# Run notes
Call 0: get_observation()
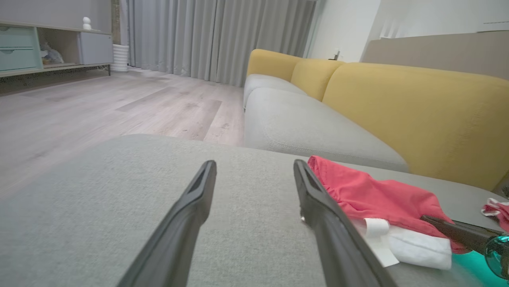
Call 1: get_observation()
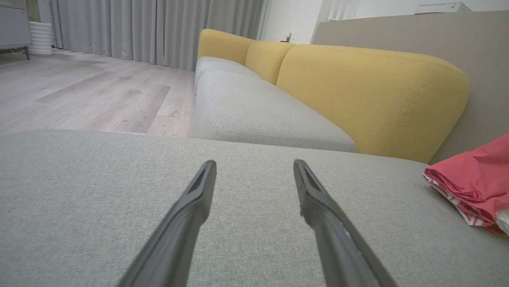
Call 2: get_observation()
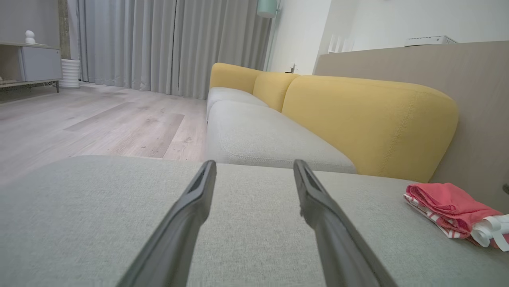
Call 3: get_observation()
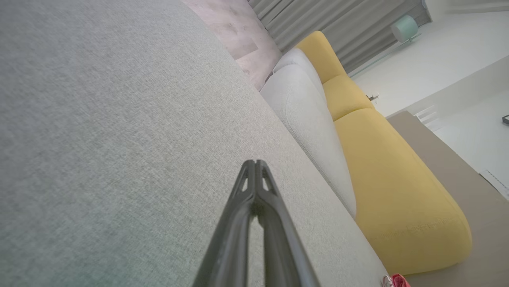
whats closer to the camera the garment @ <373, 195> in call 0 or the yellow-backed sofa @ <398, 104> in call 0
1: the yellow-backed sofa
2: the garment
2
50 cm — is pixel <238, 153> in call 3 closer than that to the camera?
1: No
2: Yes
2
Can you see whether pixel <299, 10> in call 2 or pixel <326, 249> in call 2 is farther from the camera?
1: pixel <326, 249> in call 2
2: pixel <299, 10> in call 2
2
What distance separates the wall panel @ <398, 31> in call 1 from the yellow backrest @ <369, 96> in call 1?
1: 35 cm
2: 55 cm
2
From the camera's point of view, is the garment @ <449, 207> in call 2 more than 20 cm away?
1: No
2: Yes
2
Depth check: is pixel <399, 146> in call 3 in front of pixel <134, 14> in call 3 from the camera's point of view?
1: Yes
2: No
2
